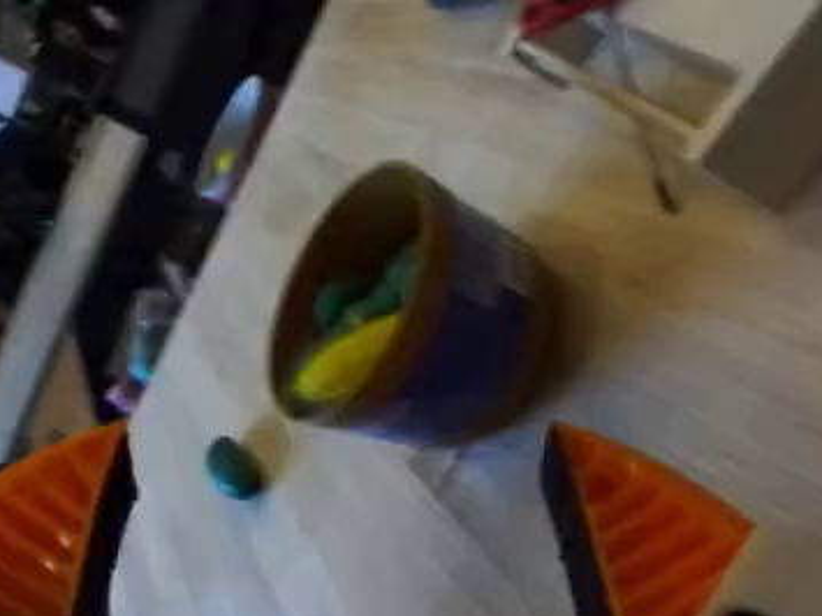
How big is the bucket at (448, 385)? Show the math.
Physical span ≈ 11.3 cm
Edge pixels: (377, 434), (460, 203)
Span in the image = √((460 − 377)² + (434 − 203)²) = 245 px
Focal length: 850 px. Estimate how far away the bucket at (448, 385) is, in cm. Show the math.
Depth = focal length × physical span ÷ span in the image = 850 × 11.3 ÷ 245 = 39.2 cm
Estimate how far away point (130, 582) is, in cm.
84.3
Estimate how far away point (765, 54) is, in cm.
29.8
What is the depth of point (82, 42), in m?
3.877
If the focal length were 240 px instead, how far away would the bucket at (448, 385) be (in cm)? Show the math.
Depth = focal length × physical span ÷ span in the image = 240 × 11.3 ÷ 245 = 11.1 cm
